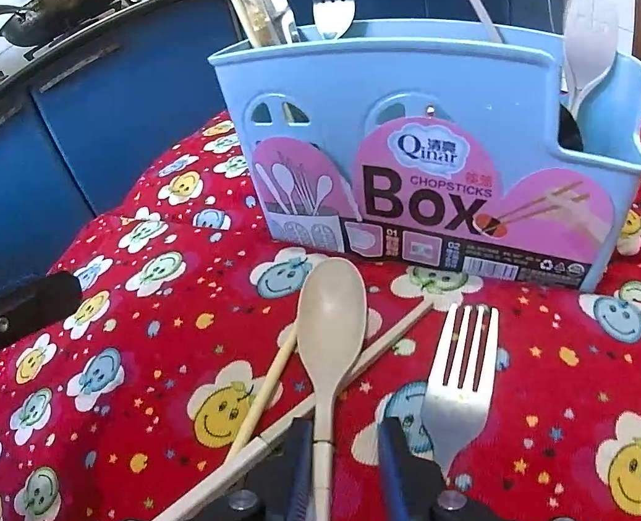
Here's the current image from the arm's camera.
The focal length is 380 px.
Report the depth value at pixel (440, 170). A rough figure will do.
In this image, the depth of pixel (440, 170) is roughly 143 mm.
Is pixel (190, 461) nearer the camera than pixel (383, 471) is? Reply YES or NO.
NO
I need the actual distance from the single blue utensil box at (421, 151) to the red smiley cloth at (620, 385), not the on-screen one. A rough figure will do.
The segment joining the single blue utensil box at (421, 151) and the red smiley cloth at (620, 385) has a length of 121 mm.
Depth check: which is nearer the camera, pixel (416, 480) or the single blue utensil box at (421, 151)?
Of pixel (416, 480) and the single blue utensil box at (421, 151), the camera is closer to pixel (416, 480).
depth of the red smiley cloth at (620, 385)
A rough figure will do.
The distance between the camera and the red smiley cloth at (620, 385) comes out to 107 mm.
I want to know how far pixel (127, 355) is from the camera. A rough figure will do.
Along the camera's viewing axis, pixel (127, 355) is 174 mm out.
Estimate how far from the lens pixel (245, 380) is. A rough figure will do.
The distance between the camera and pixel (245, 380) comes out to 148 mm.
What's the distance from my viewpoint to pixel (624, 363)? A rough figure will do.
The distance from the camera to pixel (624, 363) is 114 mm.
